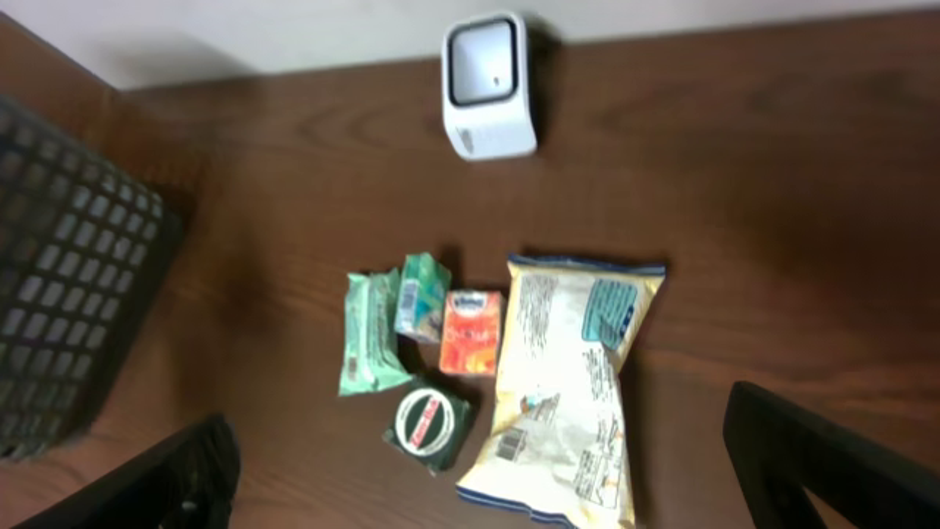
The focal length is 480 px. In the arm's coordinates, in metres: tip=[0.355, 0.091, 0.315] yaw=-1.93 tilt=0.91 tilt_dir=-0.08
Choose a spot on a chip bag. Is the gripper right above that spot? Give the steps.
Chip bag: at (566, 388)
Going straight down, the gripper lands at: (602, 469)
Gap right in the image ~ -0.021 m
Gap up in the image ~ 0.057 m
Image right, in the arm's axes = (cos(yaw), sin(yaw)) = (cos(-1.93), sin(-1.93)) = (-0.352, -0.936)
Image up, in the arm's axes = (-sin(yaw), cos(yaw)) = (0.936, -0.352)
Move = gap right * image right + gap up * image up = -0.021 * (-0.352, -0.936) + 0.057 * (0.936, -0.352) = (0.061, 0.000) m
Target = tip + move = (0.355, 0.091) + (0.061, 0.000) = (0.416, 0.091) m
Distance to move = sqrt(0.061**2 + 0.000**2) = 0.061 m
Lined up (within 0.02 m)? 0.061 >= 0.02, so no
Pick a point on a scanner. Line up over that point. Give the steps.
Scanner: at (488, 85)
Going straight down, the gripper lands at: (602, 469)
Gap right in the image ~ -0.066 m
Gap up in the image ~ 0.340 m
Image right, in the arm's axes = (cos(yaw), sin(yaw)) = (cos(-1.93), sin(-1.93)) = (-0.352, -0.936)
Image up, in the arm's axes = (-sin(yaw), cos(yaw)) = (0.936, -0.352)
Move = gap right * image right + gap up * image up = -0.066 * (-0.352, -0.936) + 0.340 * (0.936, -0.352) = (0.341, -0.058) m
Target = tip + move = (0.355, 0.091) + (0.341, -0.058) = (0.696, 0.033) m
Distance to move = sqrt(0.341**2 + (-0.058)**2) = 0.346 m
Lined up to begin with (within 0.02 m)? 0.346 >= 0.02, so no
